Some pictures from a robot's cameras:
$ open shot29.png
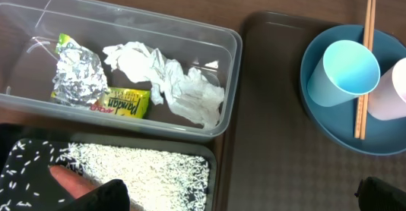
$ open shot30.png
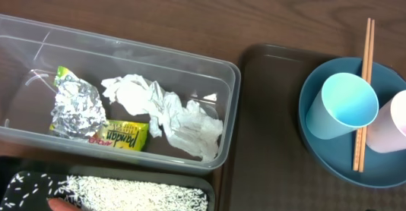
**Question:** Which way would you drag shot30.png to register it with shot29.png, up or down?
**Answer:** Up.

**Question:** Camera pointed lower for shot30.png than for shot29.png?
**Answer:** No.

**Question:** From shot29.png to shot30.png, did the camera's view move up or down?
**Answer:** Up.

